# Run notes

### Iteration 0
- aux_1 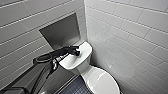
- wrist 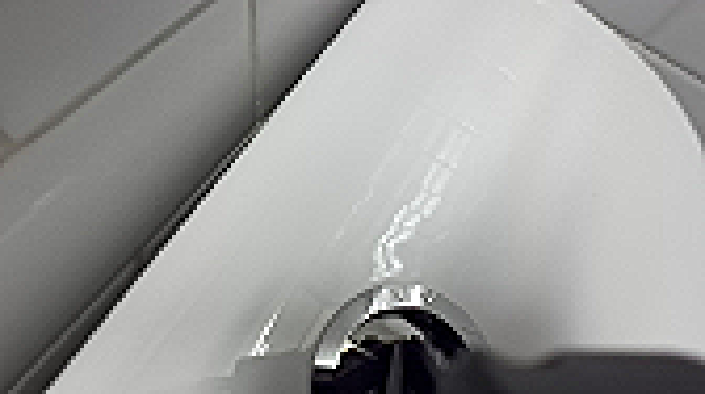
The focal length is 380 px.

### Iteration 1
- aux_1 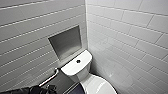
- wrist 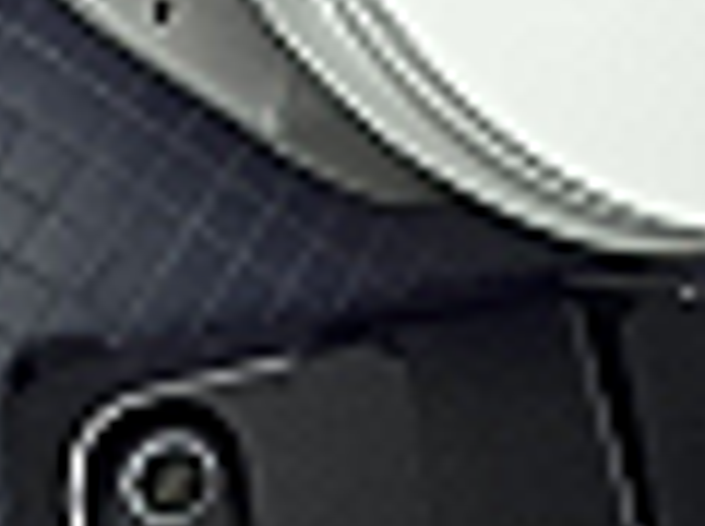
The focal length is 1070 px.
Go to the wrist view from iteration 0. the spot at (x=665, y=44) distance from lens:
0.246 m
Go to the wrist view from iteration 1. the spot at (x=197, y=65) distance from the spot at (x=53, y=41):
0.114 m
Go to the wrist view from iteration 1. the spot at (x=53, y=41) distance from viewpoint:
0.950 m
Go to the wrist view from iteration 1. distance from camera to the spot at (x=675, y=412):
0.864 m
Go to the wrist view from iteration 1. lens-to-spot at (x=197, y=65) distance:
0.957 m
